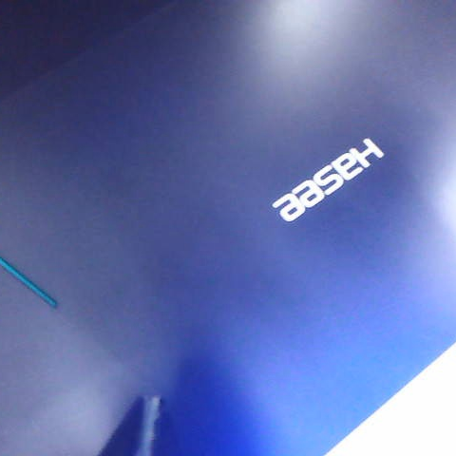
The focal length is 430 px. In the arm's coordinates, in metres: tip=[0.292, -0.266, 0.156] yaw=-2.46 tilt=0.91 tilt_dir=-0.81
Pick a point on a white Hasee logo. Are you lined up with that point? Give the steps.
White Hasee logo: pixel (327, 181)
Spot straight below the gripper: (178, 405)
Gap right in the image: about 0.056 m
Gap up in the image: about 0.081 m
Image right, in the arm's axes = (cos(yaw), sin(yaw)) = (cos(-2.46), sin(-2.46)) = (-0.777, -0.630)
Image up, in the arm's axes = (-sin(yaw), cos(yaw)) = (0.630, -0.777)
Move = gap right * image right + gap up * image up = 0.056 * (-0.777, -0.630) + 0.081 * (0.630, -0.777) = (0.008, -0.098) m
New position = tip + move = (0.292, -0.266) + (0.008, -0.098) = (0.300, -0.364) m
Distance to move = sqrt(0.008^2 + (-0.098)^2) = 0.098 m
Lined up (within 0.02 m)? 0.098 >= 0.02, so no
